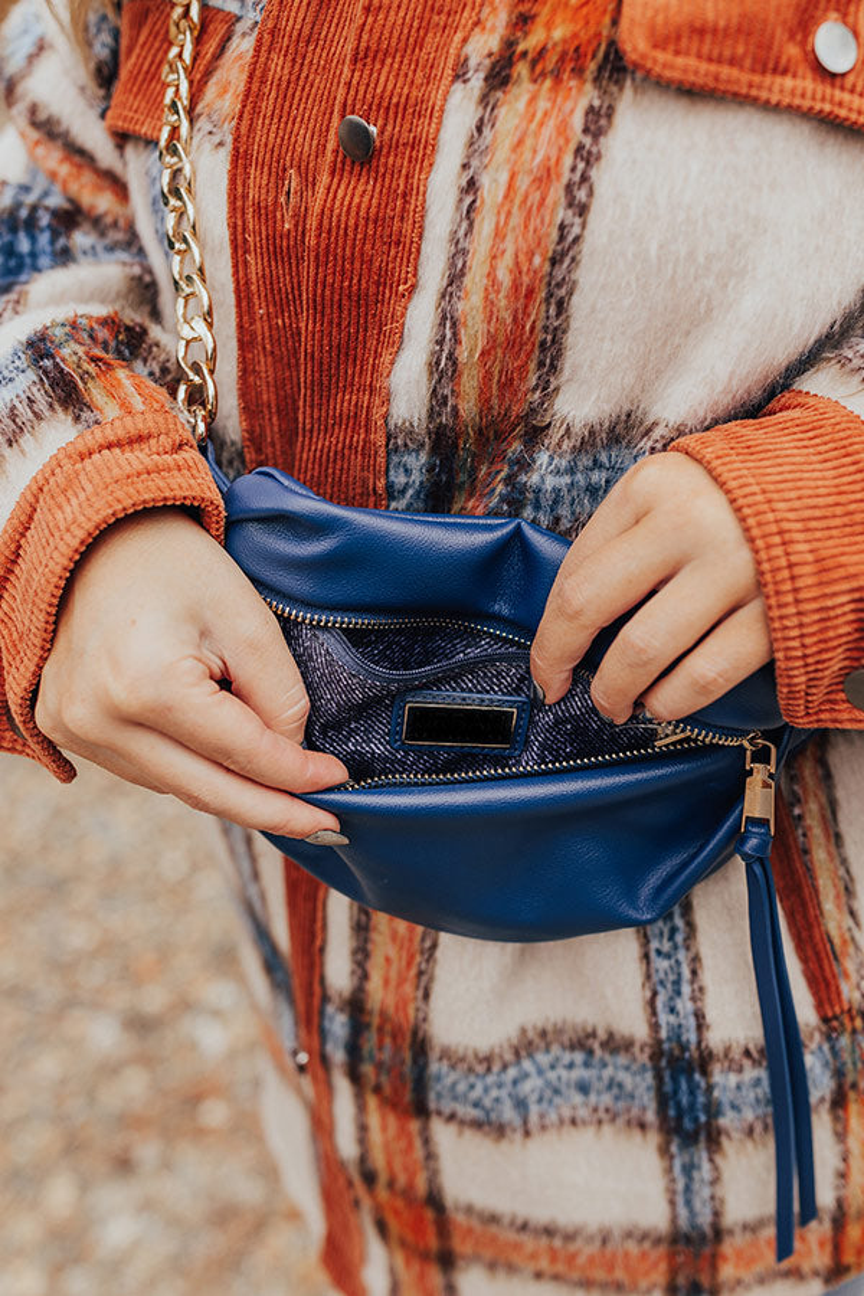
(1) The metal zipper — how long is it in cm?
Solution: The actual length of the metal zipper is close to 21.8 cm.
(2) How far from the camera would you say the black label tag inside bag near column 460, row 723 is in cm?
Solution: From the viewpoint of this photo, the black label tag inside bag near column 460, row 723 is 67.3 cm away.
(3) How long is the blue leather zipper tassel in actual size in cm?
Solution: Physically, the blue leather zipper tassel is about 18.4 cm in length.
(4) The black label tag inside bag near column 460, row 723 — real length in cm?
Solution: In real life, the black label tag inside bag near column 460, row 723 is about 4.7 cm long.
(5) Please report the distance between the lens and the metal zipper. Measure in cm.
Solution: In this image, the depth of the metal zipper is roughly 67.2 cm.
